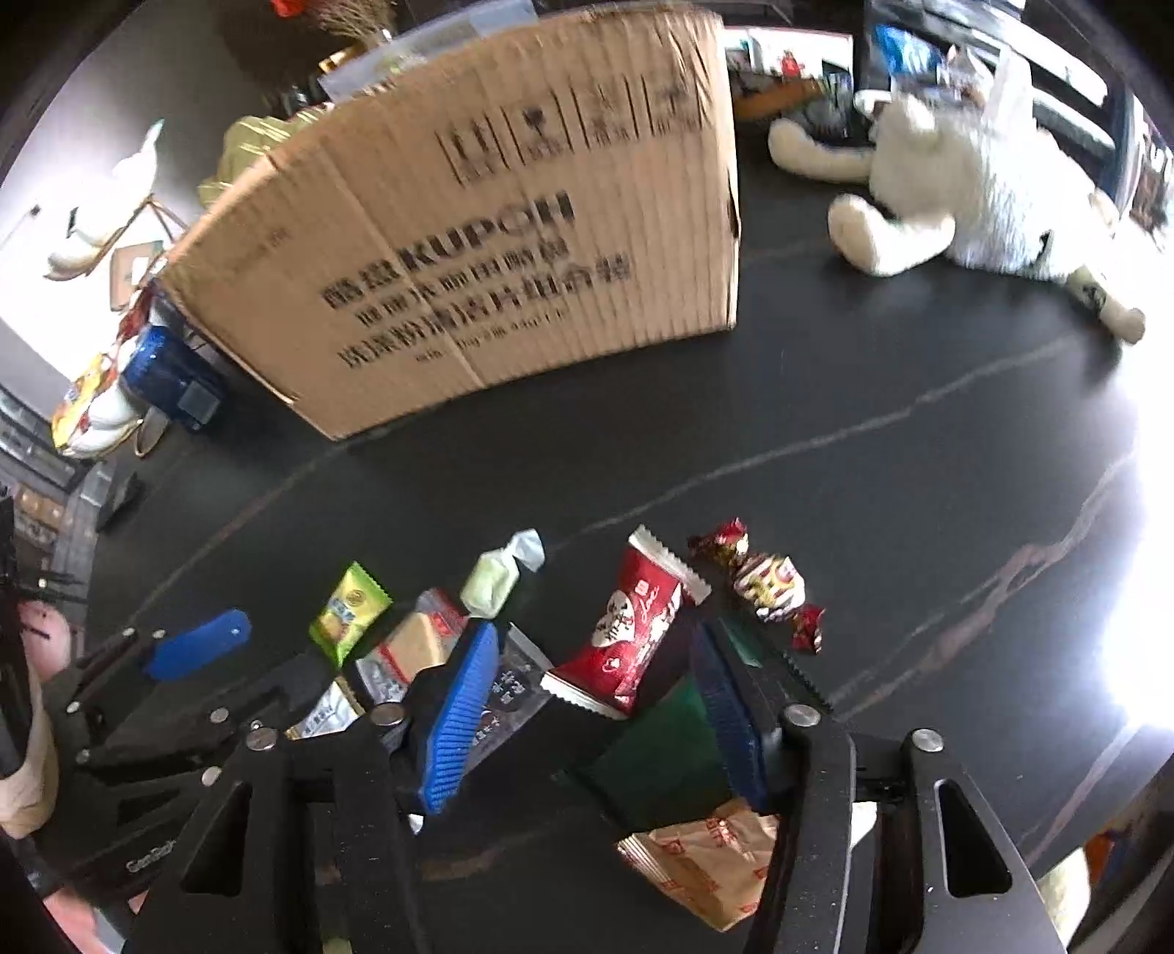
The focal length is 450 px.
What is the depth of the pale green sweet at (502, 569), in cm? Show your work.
True span ≈ 4.3 cm
Opposite edges: (466, 610), (536, 532)
Span in pixels = √((536 - 466)² + (610 - 532)²) = 105 px
Depth = focal length · true span / span in pixels = 450 · 4.3 / 105 = 18.4 cm
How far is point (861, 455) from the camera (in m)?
0.173
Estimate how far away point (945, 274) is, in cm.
19.6
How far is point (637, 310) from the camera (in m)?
0.185
